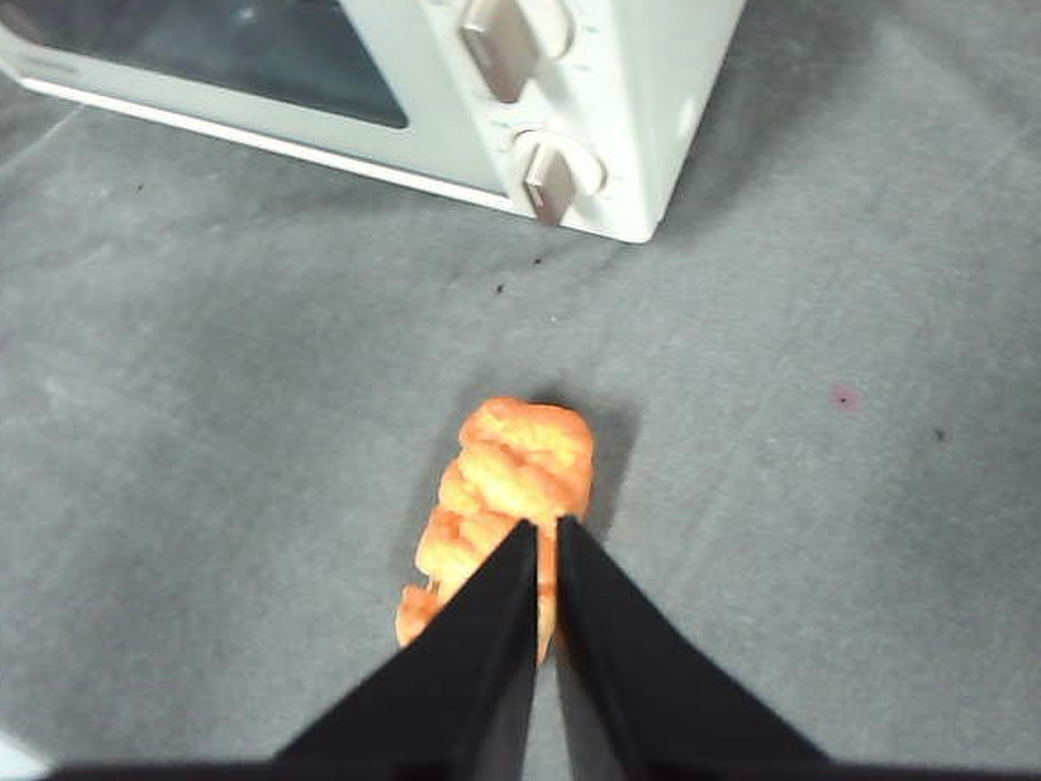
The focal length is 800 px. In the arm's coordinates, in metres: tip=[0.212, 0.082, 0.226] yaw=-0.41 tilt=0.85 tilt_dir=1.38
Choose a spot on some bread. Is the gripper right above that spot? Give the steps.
Bread: at (502, 488)
Going straight down, the gripper lands at: (668, 661)
Error right in the picture ~ -0.053 m
Error up in the picture ~ 0.058 m
Picture right, in the arm's axes = (cos(yaw), sin(yaw)) = (cos(-0.41), sin(-0.41)) = (0.917, -0.399)
Picture up, in the arm's axes = (-sin(yaw), cos(yaw)) = (0.399, 0.917)
Move = error right * picture right + error up * picture up = -0.053 * (0.917, -0.399) + 0.058 * (0.399, 0.917) = (-0.025, 0.074) m
New position = tip + move = (0.212, 0.082) + (-0.025, 0.074) = (0.187, 0.156) m
Distance to move = sqrt((-0.025)**2 + 0.074**2) = 0.078 m
Lined up (within 0.02 m)? 0.078 >= 0.02, so no
